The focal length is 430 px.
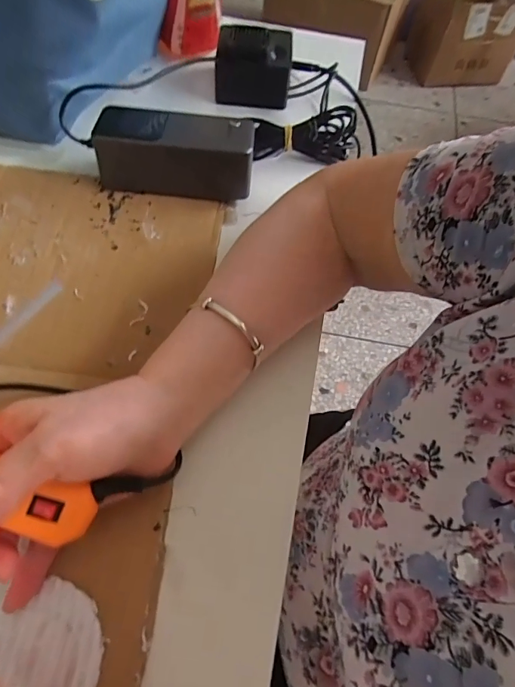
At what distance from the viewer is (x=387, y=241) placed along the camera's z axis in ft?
0.980

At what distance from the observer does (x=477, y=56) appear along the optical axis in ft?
5.794

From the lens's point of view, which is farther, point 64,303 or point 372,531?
point 64,303

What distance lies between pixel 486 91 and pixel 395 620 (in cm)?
216.0

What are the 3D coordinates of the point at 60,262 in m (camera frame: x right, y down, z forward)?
(-0.157, -0.064, 0.340)

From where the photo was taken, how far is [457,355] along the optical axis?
8.53 inches

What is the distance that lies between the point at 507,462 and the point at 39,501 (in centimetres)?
22.1

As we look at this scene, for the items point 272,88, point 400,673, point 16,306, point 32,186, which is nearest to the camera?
point 400,673

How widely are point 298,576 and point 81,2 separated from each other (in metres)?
0.479

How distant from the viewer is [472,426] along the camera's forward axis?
0.671ft

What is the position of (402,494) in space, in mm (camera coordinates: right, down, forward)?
(76, 79, 224)

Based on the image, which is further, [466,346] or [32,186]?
[32,186]

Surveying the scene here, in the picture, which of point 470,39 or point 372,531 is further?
point 470,39

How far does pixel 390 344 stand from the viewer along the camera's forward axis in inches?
48.79

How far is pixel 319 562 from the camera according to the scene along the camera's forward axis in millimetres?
298

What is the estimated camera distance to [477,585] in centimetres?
18.9

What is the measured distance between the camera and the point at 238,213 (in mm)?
384

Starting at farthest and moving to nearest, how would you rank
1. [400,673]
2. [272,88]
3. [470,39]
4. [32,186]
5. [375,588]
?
[470,39], [272,88], [32,186], [375,588], [400,673]

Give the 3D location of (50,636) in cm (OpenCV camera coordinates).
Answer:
(-10.9, 15.4, 22.6)

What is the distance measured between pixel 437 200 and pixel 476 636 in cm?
21.0

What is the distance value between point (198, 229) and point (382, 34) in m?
1.750

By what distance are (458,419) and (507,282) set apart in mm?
71

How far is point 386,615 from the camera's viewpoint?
20.5 centimetres
